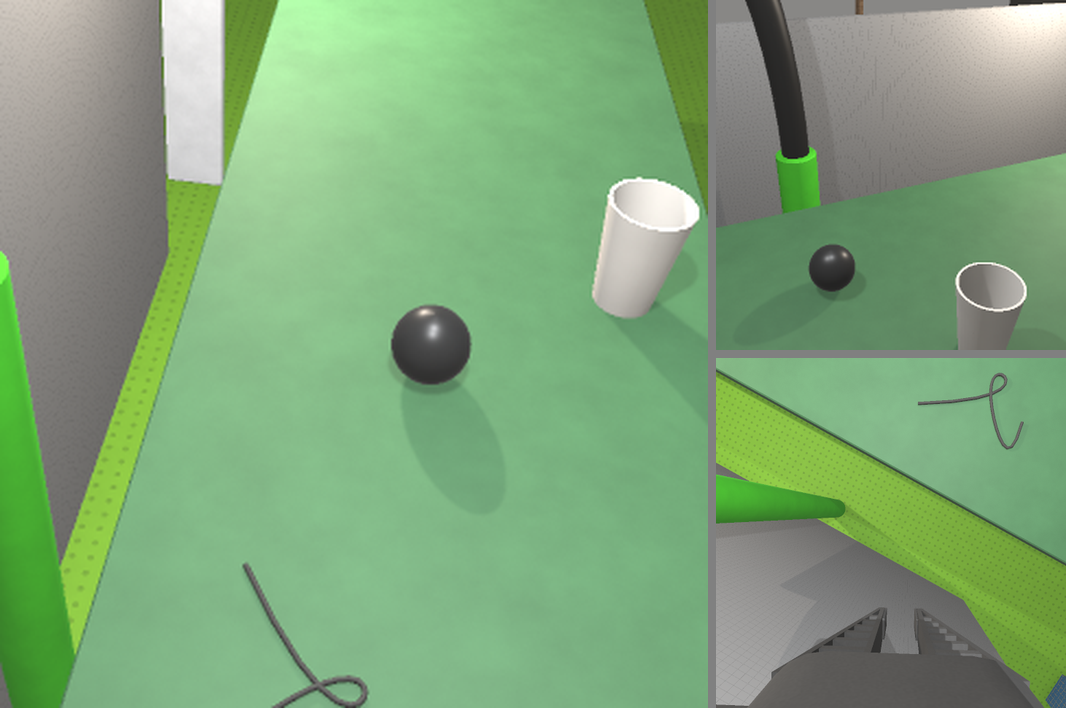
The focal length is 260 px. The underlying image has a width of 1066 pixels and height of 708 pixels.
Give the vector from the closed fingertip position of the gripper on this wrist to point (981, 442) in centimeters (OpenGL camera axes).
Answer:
(12.7, 18.2, -22.2)

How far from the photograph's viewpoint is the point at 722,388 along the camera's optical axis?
128.7 cm

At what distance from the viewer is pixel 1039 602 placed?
1.265 m

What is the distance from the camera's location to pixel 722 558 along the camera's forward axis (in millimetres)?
488

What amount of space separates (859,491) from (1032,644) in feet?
3.801

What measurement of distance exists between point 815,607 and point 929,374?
442 mm

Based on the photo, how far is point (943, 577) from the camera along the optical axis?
1286 mm

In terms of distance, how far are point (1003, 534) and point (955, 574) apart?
30.8 centimetres

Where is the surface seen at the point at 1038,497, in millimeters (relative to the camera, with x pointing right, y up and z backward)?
(218, 53, -374)

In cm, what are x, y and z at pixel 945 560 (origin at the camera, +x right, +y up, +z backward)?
(27.3, -13.7, -127.9)

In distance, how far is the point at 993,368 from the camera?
36.5cm

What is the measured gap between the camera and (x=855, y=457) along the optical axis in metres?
1.270

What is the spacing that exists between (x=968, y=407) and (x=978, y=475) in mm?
100

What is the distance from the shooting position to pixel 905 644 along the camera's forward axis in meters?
0.540

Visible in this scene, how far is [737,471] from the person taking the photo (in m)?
1.313

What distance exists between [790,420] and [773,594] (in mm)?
1089

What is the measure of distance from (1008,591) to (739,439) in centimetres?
154.5

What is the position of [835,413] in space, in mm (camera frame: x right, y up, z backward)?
(-83, 178, -383)

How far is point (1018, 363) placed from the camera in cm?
36.2
